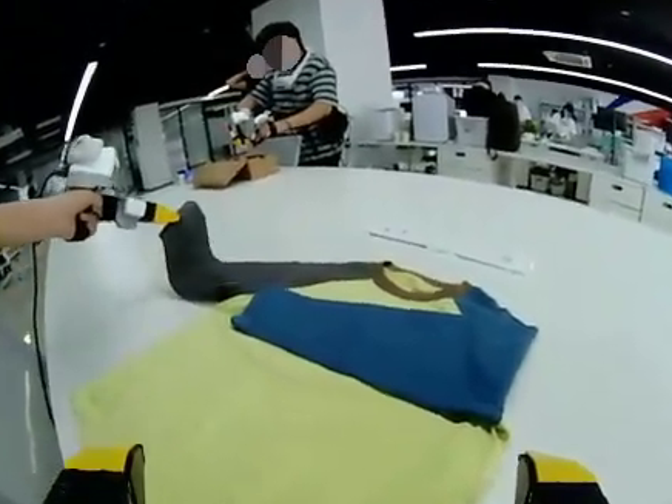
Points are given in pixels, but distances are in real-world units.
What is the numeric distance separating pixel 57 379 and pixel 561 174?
5120mm

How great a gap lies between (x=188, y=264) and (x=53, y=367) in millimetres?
262

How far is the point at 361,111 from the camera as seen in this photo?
9.988ft

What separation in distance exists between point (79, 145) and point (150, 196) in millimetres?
1303

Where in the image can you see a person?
(296, 87)

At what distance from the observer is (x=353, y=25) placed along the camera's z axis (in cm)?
294.0

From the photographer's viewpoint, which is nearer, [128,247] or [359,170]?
[128,247]

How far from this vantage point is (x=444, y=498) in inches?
5.97

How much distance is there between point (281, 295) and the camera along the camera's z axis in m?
0.389

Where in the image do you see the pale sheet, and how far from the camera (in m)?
(449,252), 0.509 m

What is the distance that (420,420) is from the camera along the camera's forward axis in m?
0.214

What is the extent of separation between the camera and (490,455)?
0.173 meters

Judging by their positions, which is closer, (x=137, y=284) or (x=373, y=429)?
(x=373, y=429)

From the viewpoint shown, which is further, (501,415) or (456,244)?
(456,244)

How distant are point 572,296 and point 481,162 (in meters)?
2.061

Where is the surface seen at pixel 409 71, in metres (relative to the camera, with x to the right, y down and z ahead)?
(1.320, -3.309, 5.182)

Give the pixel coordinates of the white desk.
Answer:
[620, 316]

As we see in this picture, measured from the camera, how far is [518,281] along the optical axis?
1.326 ft

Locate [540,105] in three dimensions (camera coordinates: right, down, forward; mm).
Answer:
(3514, -2686, 4478)

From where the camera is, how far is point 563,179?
3.726 m

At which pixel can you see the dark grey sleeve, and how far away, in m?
[211,268], 0.477 m
